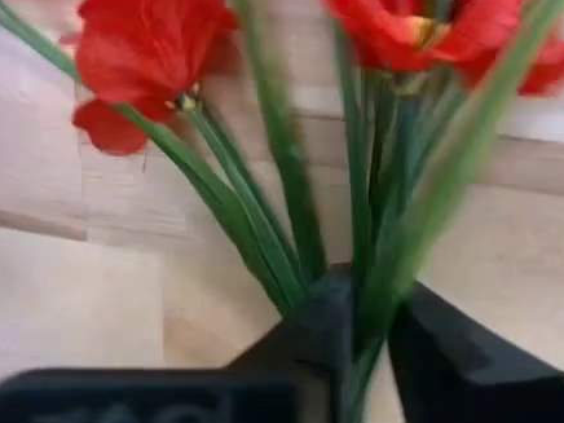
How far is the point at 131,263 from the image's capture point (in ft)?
0.400

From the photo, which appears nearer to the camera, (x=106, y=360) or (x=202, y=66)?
(x=202, y=66)

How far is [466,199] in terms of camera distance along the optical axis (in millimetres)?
90

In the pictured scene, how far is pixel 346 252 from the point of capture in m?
0.104

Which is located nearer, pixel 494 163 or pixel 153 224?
pixel 494 163

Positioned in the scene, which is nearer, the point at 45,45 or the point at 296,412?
the point at 296,412

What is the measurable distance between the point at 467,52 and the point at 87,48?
3.30 inches

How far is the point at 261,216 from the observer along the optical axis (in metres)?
0.107

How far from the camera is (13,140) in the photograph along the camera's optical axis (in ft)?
0.400

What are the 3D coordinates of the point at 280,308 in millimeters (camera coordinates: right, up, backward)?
(0, -25, -111)

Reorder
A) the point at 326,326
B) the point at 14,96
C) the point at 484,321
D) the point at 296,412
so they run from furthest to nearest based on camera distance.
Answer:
the point at 14,96 > the point at 484,321 > the point at 326,326 > the point at 296,412

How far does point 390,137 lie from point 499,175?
2.6 centimetres

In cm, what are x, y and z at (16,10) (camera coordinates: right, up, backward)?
(-6.4, 4.9, -10.9)

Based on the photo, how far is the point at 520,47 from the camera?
8.0cm

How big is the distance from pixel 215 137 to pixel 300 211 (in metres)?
0.028

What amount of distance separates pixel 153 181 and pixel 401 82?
65 mm

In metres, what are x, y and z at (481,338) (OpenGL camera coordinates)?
(0.032, -0.021, -0.064)

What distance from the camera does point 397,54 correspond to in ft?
0.286

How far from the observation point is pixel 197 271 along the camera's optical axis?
0.375 feet

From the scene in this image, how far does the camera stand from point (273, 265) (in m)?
0.109

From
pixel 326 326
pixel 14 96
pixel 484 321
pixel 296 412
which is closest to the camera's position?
pixel 296 412

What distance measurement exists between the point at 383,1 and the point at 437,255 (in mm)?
58

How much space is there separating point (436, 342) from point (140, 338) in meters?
0.094
